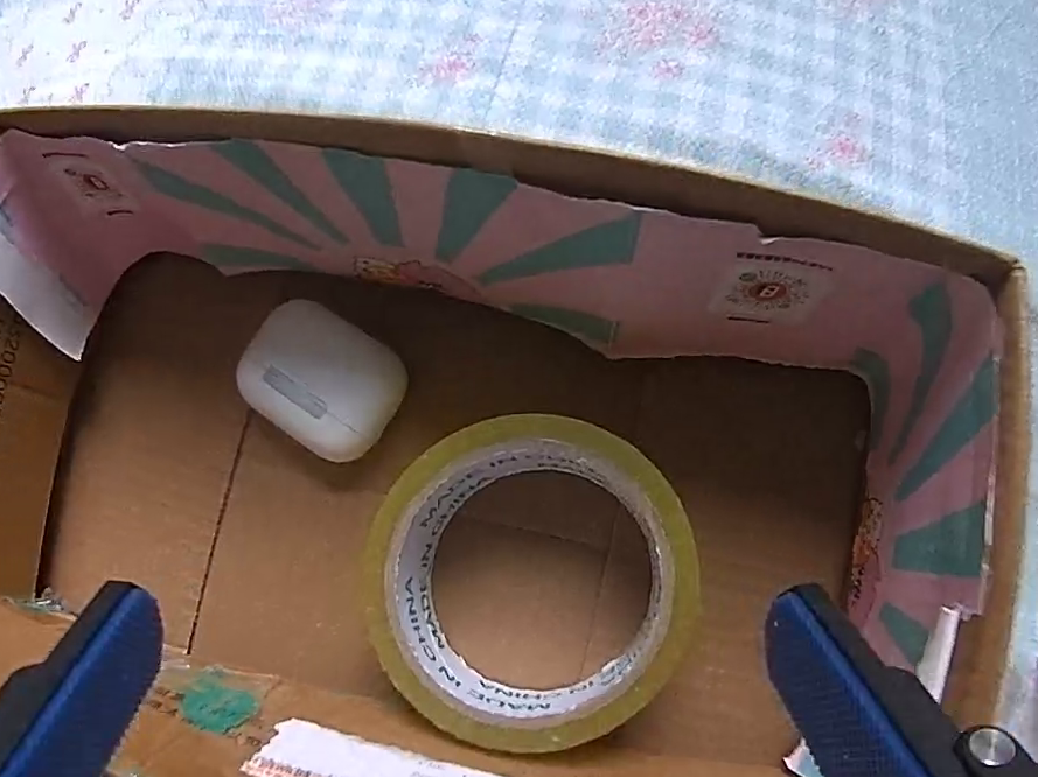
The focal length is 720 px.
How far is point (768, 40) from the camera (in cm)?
25.6
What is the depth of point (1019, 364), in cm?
12.6
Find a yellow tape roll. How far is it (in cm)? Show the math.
Location: (486, 712)
Endpoints: (366, 616), (695, 550)
Apparent size = sqrt((695 - 366)^2 + (616 - 550)^2) = 336 px
Actual size ≈ 9.4 cm
Depth = focal length * actual size / apparent size = 720 * 9.4 / 336 = 20.1 cm
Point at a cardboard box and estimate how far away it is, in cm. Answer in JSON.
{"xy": [129, 459], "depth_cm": 26.0}
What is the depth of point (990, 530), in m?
0.125
